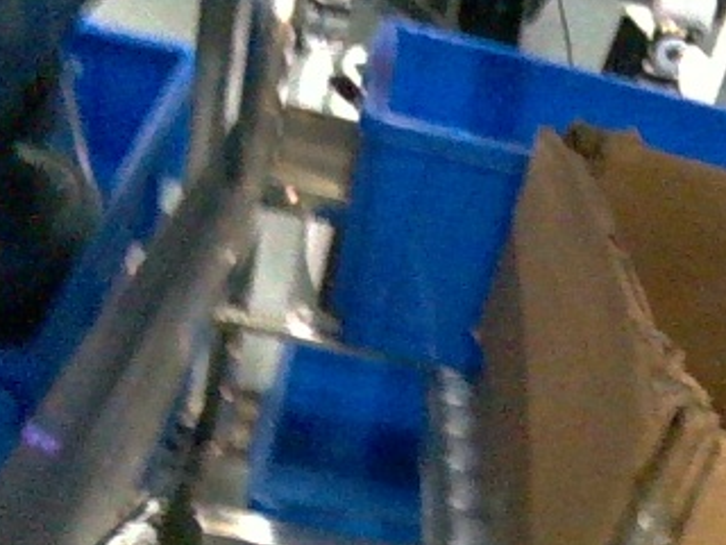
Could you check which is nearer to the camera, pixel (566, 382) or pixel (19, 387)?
pixel (566, 382)

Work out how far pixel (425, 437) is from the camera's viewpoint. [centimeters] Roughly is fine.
about 63cm

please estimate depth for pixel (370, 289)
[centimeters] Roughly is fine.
about 65cm

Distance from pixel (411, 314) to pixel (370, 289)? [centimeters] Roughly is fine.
about 3cm

